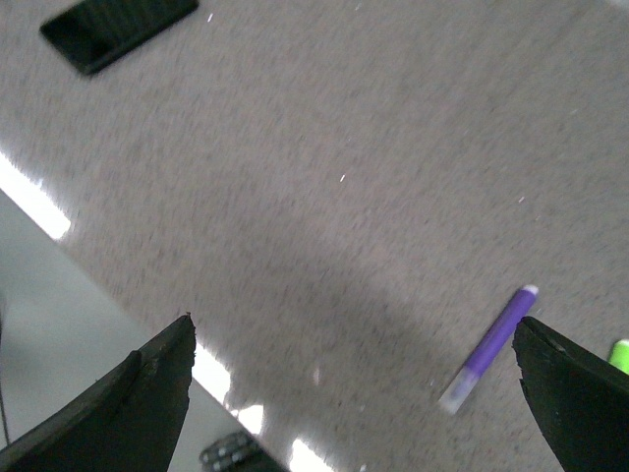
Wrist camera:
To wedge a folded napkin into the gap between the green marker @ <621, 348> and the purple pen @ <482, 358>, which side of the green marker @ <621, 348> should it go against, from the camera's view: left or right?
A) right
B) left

B)

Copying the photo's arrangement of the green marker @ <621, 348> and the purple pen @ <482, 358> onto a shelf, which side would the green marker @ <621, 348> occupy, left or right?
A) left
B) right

B)

